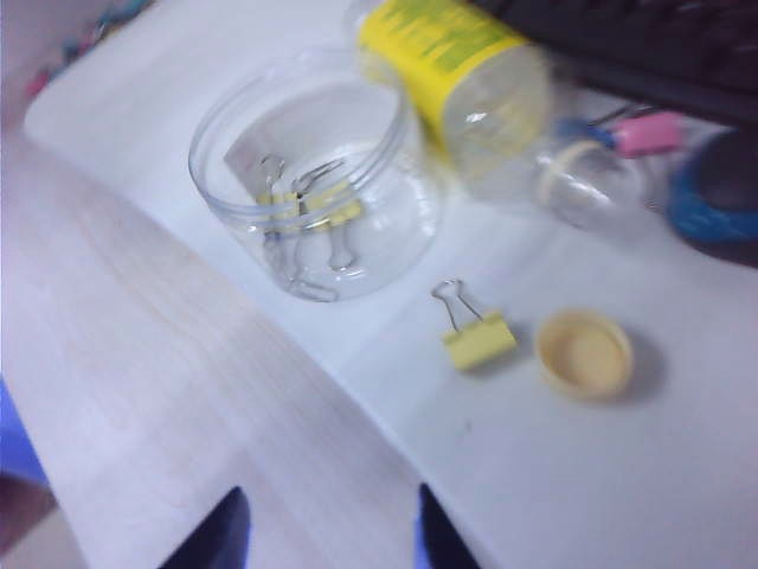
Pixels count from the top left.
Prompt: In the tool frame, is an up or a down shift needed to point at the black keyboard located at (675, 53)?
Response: up

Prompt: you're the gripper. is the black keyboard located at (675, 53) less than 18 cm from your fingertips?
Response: no

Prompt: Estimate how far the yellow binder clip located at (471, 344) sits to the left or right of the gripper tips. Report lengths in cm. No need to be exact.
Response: right: 4 cm

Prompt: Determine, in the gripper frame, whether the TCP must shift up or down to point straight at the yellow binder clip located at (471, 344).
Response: down

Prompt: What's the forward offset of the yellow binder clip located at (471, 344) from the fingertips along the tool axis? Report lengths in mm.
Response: approximately 105 mm

